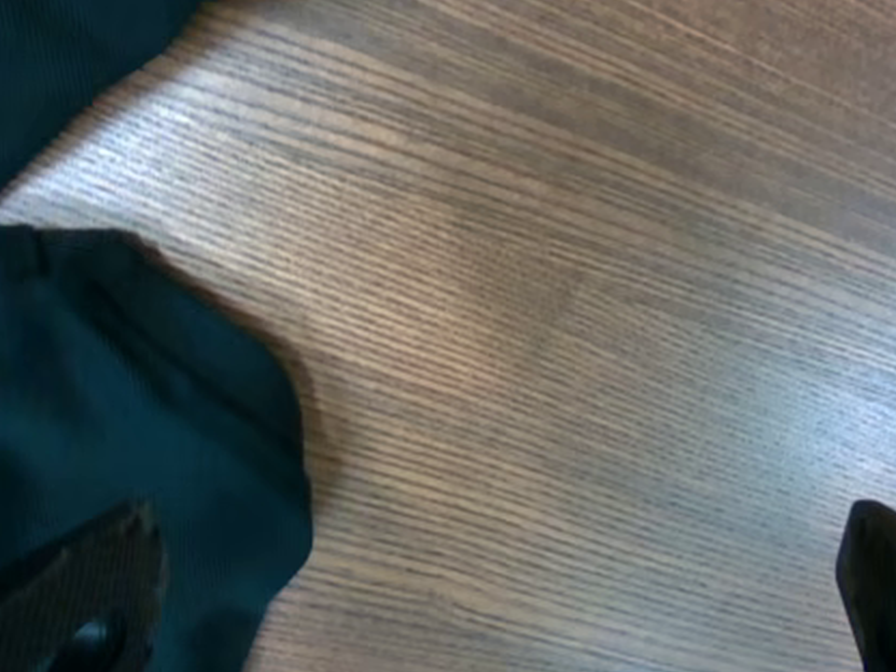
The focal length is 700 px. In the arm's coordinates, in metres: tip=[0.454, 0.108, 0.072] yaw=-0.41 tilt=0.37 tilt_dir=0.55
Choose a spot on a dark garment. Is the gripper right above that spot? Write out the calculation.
Dark garment: at (44, 390)
Going straight down, the gripper lands at: (434, 372)
Gap right in the image: about -0.079 m
Gap up in the image: about 0.006 m (measured parallel to the ground, though from here the point appears below the landing spot)
Image right, in the arm's axes = (cos(yaw), sin(yaw)) = (cos(-0.41), sin(-0.41)) = (0.917, -0.399)
Image up, in the arm's axes = (-sin(yaw), cos(yaw)) = (0.399, 0.917)
Move = gap right * image right + gap up * image up = -0.079 * (0.917, -0.399) + 0.006 * (0.399, 0.917) = (-0.070, 0.037) m
Goal = tip + move = (0.454, 0.108) + (-0.070, 0.037) = (0.384, 0.145) m
Length of the move = sqrt((-0.070)^2 + 0.037^2) = 0.079 m
Lined up (within 0.02 m)? 0.079 >= 0.02, so no
